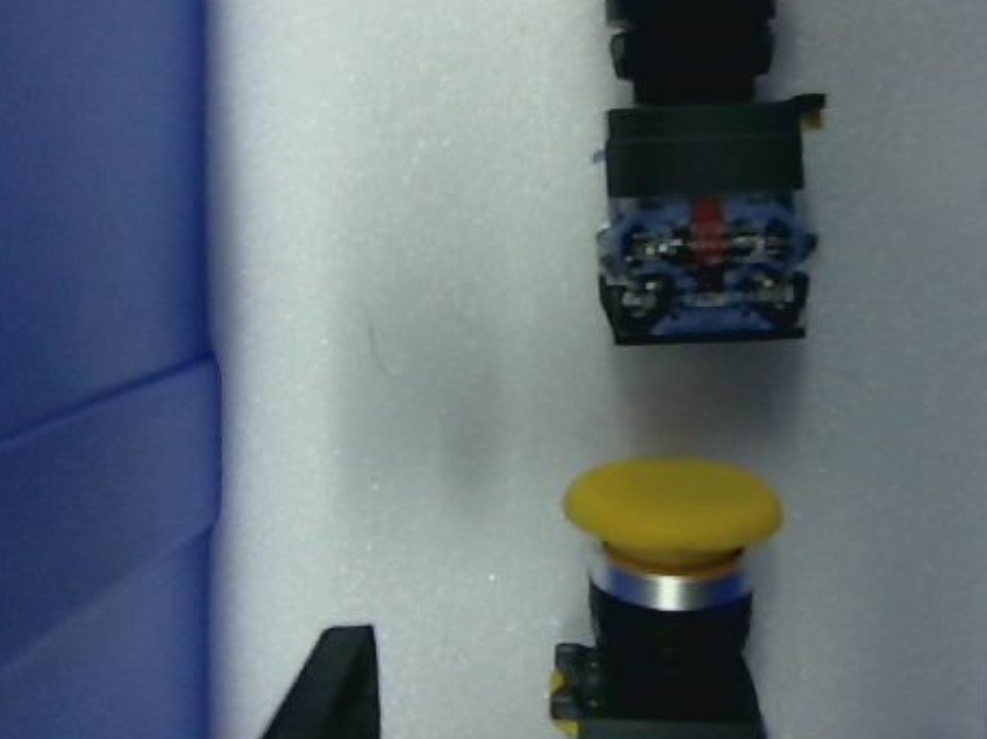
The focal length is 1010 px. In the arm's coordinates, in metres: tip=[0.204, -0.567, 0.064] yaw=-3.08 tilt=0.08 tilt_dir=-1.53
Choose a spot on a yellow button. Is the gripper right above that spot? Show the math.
Yellow button: at (666, 514)
Where the gripper would land: (690, 620)
Gap right in the image ~ -0.004 m
Gap up in the image ~ 0.017 m
Image right, in the arm's axes = (cos(yaw), sin(yaw)) = (cos(-3.08), sin(-3.08)) = (-0.998, -0.062)
Image up, in the arm's axes = (-sin(yaw), cos(yaw)) = (0.062, -0.998)
Move = gap right * image right + gap up * image up = -0.004 * (-0.998, -0.062) + 0.017 * (0.062, -0.998) = (0.005, -0.017) m
Target = tip + move = (0.204, -0.567) + (0.005, -0.017) = (0.209, -0.584) m
Length of the move = sqrt(0.005**2 + (-0.017)**2) = 0.018 m
Lined up (within 0.02 m)? 0.018 < 0.02, so yes
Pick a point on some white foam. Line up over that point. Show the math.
White foam: at (416, 85)
Where the gripper would land: (690, 620)
Gap right in the image ~ -0.049 m
Gap up in the image ~ 0.096 m
Image right, in the arm's axes = (cos(yaw), sin(yaw)) = (cos(-3.08), sin(-3.08)) = (-0.998, -0.062)
Image up, in the arm's axes = (-sin(yaw), cos(yaw)) = (0.062, -0.998)
Move = gap right * image right + gap up * image up = -0.049 * (-0.998, -0.062) + 0.096 * (0.062, -0.998) = (0.055, -0.093) m
Target = tip + move = (0.204, -0.567) + (0.055, -0.093) = (0.259, -0.660) m
Length of the move = sqrt(0.055**2 + (-0.093)**2) = 0.108 m
Lined up already (within 0.02 m)? 0.108 >= 0.02, so no
